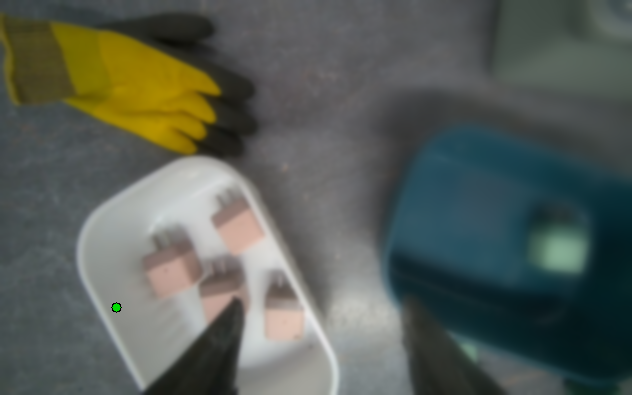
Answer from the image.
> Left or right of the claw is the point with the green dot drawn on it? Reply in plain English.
Easy: left.
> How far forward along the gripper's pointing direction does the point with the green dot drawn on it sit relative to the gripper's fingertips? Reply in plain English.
Roughly 7.1 cm.
